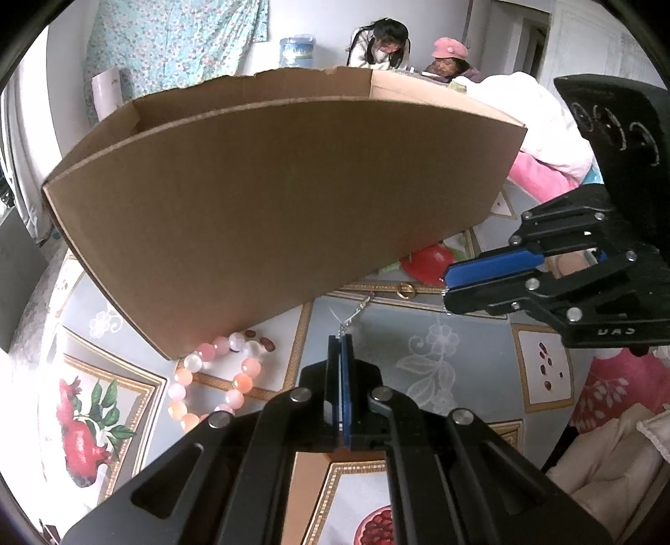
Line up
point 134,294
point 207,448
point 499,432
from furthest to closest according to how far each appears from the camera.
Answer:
1. point 499,432
2. point 134,294
3. point 207,448

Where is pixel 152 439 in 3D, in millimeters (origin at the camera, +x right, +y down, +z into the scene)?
(-94, 81, 89)

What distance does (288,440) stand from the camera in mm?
62

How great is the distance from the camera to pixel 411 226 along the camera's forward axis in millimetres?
153

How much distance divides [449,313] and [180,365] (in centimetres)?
16.7

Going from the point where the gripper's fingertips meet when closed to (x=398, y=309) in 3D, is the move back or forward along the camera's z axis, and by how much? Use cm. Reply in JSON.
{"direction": "forward", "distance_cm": 2.5}

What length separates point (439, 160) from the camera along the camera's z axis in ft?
0.380

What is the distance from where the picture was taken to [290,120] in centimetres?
6.5

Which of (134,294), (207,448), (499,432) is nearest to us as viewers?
(207,448)

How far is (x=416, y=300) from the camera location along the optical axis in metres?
0.161

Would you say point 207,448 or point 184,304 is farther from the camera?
point 184,304

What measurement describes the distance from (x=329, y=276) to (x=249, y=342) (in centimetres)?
5.7

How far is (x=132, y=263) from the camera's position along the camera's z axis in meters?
0.068

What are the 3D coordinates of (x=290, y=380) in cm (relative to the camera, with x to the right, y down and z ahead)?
(-2.3, 4.9, 12.2)

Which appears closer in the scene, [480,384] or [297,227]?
[297,227]

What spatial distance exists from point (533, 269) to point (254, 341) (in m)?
0.149

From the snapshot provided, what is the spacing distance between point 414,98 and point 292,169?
9.94 inches

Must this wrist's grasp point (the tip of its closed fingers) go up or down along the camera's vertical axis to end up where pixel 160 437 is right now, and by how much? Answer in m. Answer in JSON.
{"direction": "down", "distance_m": 0.044}

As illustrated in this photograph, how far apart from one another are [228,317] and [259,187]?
7.1 centimetres

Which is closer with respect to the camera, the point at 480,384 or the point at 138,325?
the point at 138,325

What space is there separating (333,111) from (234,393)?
0.407 ft

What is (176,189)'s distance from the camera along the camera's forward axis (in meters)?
0.062

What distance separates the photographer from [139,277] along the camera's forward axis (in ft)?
0.240

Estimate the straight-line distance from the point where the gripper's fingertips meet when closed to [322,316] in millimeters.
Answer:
25

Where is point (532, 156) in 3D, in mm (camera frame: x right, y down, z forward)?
(426, -273, 384)

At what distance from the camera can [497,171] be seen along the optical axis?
0.164m

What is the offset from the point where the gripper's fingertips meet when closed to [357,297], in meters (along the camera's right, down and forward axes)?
(0.014, -0.026, 0.028)
